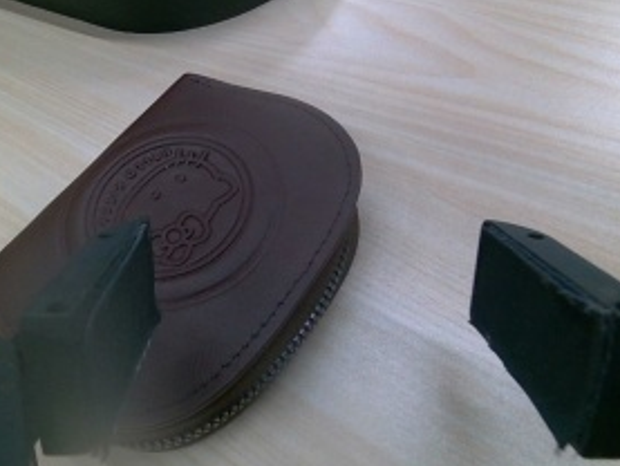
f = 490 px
How far does the camera sit from the spot at column 426, row 144? 17.0 cm
By what amount is the spot at column 486, row 48 deeper than the spot at column 144, row 314? 10.2 cm
i need the depth for the spot at column 605, row 422 7.4 cm
Estimate the real-world distance between the spot at column 486, row 48 and the spot at column 254, row 263. 13.1 cm
So how far is the spot at column 500, row 435 from the spot at column 605, row 422? 5.5 cm
Please verify whether the lens is less than 8 cm from the spot at column 500, row 435. Yes or no? No
How much distance lies between the spot at column 444, row 196 and the spot at column 144, row 314, point to point? 10.6 cm
